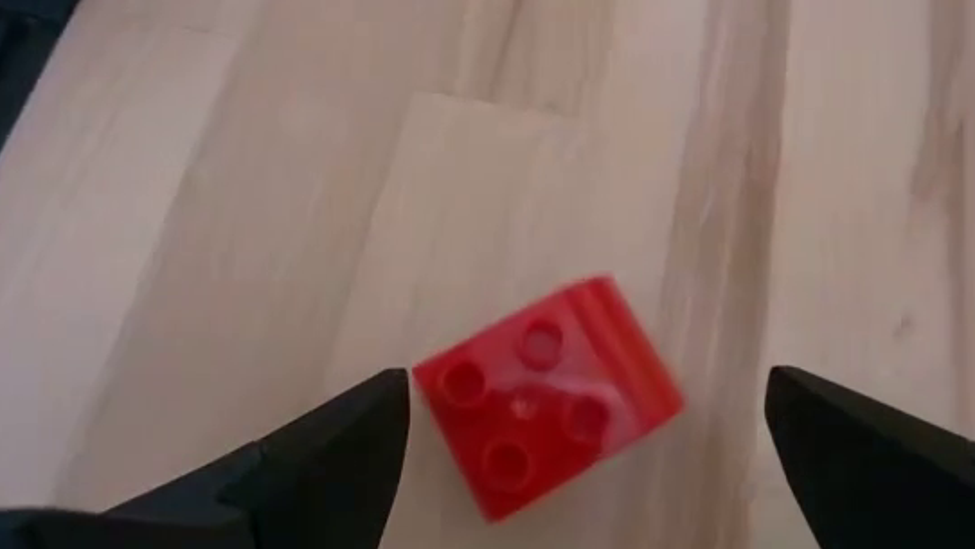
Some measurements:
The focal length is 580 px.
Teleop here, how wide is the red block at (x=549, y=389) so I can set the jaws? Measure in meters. roughly 0.029 m
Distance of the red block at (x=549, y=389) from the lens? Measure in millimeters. The red block at (x=549, y=389) sits about 103 mm away.
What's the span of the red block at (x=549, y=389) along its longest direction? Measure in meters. Best guess, 0.043 m.
